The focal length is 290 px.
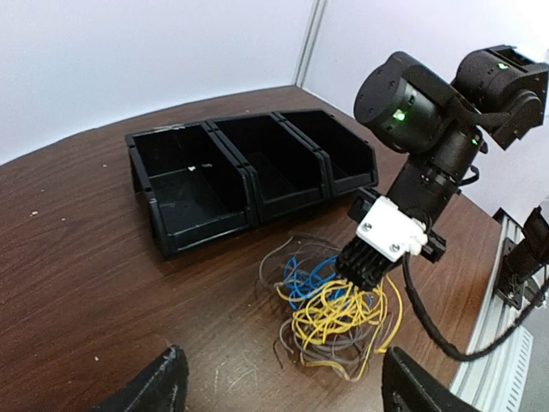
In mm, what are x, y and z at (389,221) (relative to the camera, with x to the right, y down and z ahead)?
(85, 5, 218)

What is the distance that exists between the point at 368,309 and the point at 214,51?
61.7 cm

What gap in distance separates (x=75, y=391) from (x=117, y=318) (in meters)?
0.090

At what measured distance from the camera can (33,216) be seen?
0.302 meters

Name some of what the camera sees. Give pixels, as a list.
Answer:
- cables (339, 313)

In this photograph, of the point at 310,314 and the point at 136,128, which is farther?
the point at 136,128

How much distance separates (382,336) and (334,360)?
2.72 inches

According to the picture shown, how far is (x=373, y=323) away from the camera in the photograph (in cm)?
31.3

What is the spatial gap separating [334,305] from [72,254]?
0.314 metres

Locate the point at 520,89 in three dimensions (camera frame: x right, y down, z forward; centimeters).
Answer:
(19.1, -10.0, 16.2)

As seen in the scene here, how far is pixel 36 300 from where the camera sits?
23.1cm

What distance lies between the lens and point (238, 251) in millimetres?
350

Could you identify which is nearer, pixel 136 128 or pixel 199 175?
pixel 199 175

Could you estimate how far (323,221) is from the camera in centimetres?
42.2

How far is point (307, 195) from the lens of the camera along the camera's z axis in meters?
0.389

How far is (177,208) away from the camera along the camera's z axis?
1.229 ft

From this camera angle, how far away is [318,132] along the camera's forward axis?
21.16 inches

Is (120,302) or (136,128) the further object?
(136,128)
